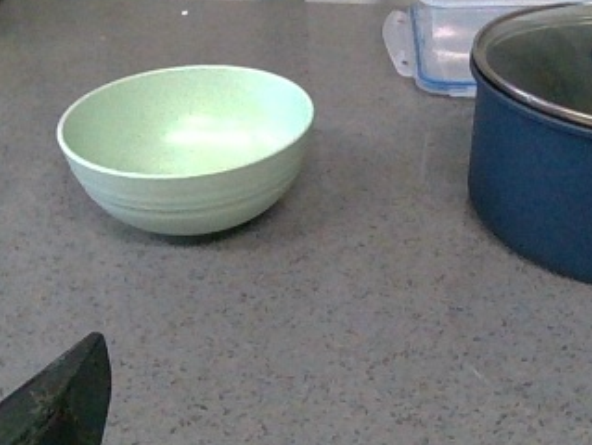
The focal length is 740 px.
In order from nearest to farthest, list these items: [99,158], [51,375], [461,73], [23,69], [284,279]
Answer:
[51,375] → [284,279] → [99,158] → [461,73] → [23,69]

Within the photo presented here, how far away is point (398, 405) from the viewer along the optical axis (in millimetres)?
292

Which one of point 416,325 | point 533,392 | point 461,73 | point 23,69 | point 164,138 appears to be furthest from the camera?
point 23,69

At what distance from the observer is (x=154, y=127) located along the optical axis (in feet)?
1.46

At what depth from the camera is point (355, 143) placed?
481 mm

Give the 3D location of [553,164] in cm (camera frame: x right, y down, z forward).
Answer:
(11.6, -2.6, 32.5)

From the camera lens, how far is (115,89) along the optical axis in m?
0.43

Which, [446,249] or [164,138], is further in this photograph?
[164,138]

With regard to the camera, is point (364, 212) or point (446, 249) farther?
point (364, 212)

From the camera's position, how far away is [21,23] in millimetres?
710

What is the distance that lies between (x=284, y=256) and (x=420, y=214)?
83mm

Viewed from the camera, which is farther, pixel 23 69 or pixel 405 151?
pixel 23 69

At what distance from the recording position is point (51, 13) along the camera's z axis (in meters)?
0.73

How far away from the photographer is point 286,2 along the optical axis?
736 mm

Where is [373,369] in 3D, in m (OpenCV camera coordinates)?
(0.033, 0.061, 0.310)

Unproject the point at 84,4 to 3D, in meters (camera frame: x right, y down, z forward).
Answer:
(-0.215, -0.223, 0.756)

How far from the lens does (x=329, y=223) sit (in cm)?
40.2

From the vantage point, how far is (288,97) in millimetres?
420

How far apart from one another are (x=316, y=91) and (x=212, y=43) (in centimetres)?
14.1

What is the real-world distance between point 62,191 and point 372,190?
182mm

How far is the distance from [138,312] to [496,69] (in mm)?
203

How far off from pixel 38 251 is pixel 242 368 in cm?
14.3

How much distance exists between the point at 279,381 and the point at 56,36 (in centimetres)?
48.7
